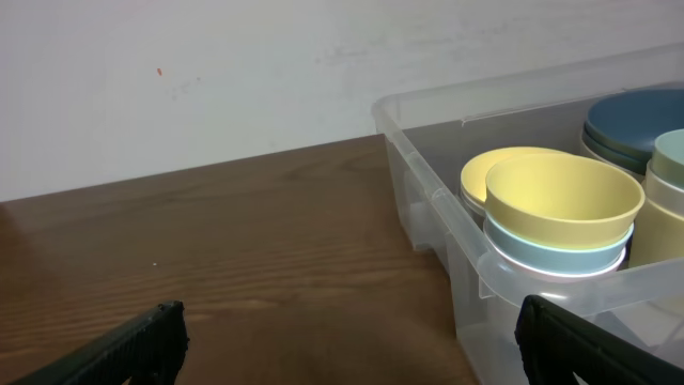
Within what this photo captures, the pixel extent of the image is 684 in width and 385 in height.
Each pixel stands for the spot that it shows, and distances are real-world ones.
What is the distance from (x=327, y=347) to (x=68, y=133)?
22.33 inches

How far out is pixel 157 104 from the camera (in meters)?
0.553

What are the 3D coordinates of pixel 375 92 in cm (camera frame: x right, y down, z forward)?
(5.2, -16.8, 57.8)

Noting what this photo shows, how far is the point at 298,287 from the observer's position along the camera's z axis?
336 millimetres

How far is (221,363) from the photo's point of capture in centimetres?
27.6

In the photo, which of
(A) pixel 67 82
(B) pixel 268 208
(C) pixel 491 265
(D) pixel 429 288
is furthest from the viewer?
(A) pixel 67 82

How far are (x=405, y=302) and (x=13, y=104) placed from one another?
25.72 inches

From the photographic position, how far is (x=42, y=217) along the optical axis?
53.5cm

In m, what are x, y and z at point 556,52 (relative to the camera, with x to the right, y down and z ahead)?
(0.355, -0.235, 0.576)

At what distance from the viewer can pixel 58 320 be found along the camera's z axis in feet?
1.120

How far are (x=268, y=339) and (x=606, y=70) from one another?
0.438 metres

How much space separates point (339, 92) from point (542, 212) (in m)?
0.422

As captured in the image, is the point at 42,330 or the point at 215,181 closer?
the point at 42,330

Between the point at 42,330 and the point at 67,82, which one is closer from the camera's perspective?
the point at 42,330

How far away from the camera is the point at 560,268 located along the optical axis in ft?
0.594

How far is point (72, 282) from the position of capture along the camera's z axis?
1.271 ft

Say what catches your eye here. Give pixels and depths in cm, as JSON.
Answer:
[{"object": "white wall", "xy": [214, 74], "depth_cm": 53.9}]

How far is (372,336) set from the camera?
0.279m
